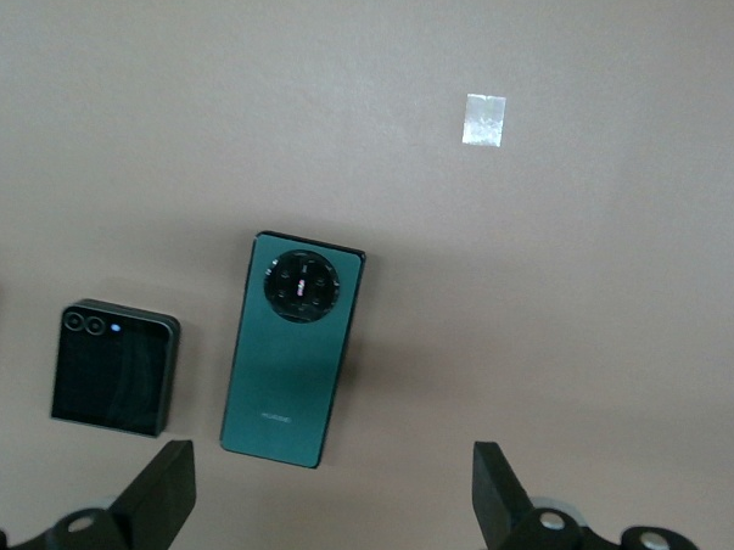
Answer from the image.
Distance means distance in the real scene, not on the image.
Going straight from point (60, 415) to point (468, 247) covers 29 cm.
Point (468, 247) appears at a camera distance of 31 cm.
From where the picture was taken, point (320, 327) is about 31 cm away.
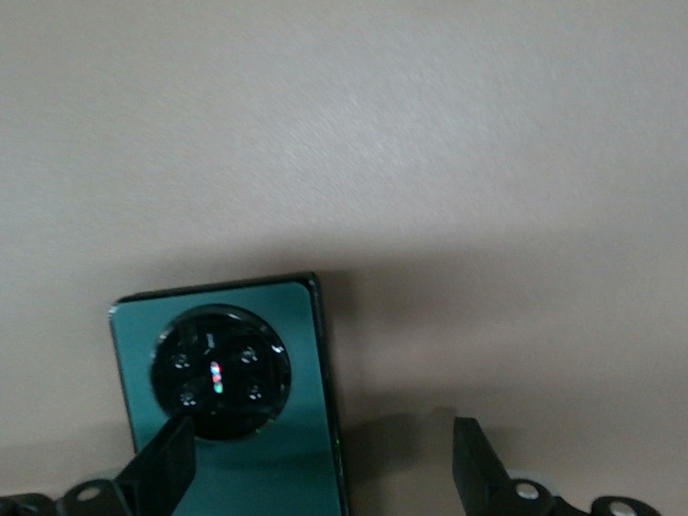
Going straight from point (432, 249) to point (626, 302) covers 7 cm.
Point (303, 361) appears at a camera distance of 14 cm.
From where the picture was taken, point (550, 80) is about 14 cm away.
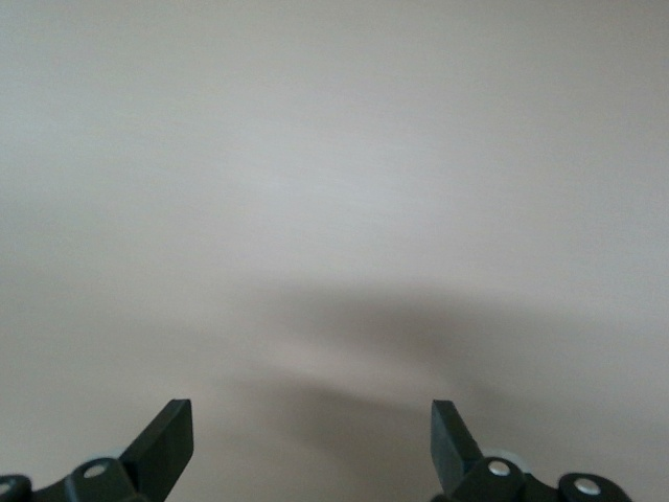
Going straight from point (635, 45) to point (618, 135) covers 5 cm.
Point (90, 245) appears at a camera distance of 26 cm.
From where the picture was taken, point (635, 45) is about 22 cm away.
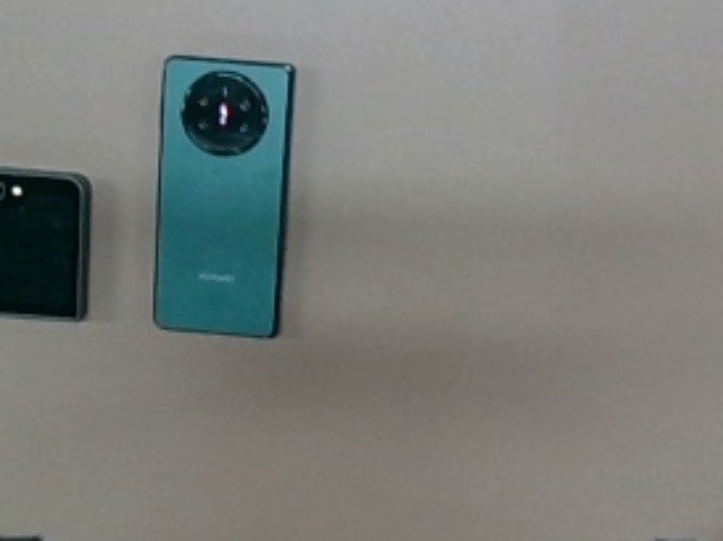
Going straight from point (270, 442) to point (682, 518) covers 25 cm.
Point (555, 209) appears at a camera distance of 58 cm.
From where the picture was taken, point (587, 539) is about 63 cm away.
